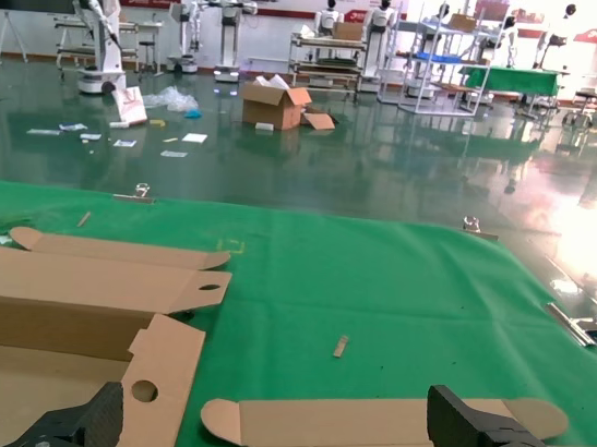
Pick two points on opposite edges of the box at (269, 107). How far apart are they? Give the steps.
Real size ~ 54.1 cm
Endpoints: (243, 105), (300, 110)
Apparent size = sqrt((300 - 243)**2 + (110 - 105)**2) = 57 px
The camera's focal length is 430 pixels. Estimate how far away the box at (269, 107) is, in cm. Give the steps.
Distance from the camera = focal length * real size / apparent size = 430 * 54.1 / 57 = 408.1 cm
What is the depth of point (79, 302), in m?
0.405
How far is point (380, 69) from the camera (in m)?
5.370
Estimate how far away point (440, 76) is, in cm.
499.9
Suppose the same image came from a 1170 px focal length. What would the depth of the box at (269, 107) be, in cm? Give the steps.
Distance from the camera = focal length * real size / apparent size = 1170 * 54.1 / 57 = 1110.5 cm
